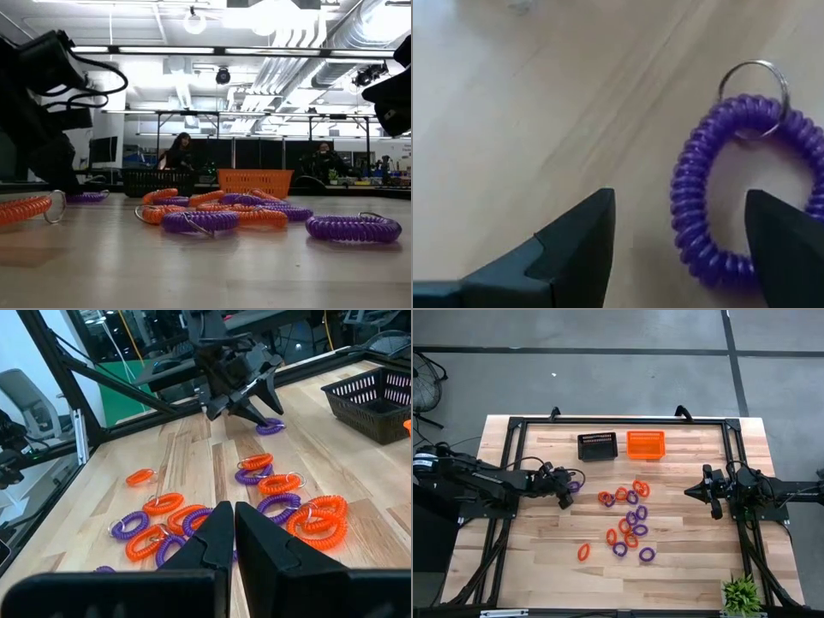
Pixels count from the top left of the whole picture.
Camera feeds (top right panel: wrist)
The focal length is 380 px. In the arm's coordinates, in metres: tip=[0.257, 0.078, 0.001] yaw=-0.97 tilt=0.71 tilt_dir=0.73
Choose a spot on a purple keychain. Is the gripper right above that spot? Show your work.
Purple keychain: at (692, 190)
Where the gripper would land: (689, 210)
Offset right in the picture: about 0.001 m
Offset up in the picture: about 0.004 m
Picture right, in the arm's axes = (cos(yaw), sin(yaw)) = (cos(-0.97), sin(-0.97)) = (0.565, -0.825)
Picture up, in the arm's axes = (-sin(yaw), cos(yaw)) = (0.825, 0.565)
Move = offset right * picture right + offset up * picture up = 0.001 * (0.565, -0.825) + 0.004 * (0.825, 0.565) = (0.004, 0.001) m
New position = tip + move = (0.257, 0.078) + (0.004, 0.001) = (0.261, 0.079) m
Length of the move = sqrt(0.004^2 + 0.001^2) = 0.004 m
Lined up (within 0.02 m)? 0.004 < 0.02, so yes
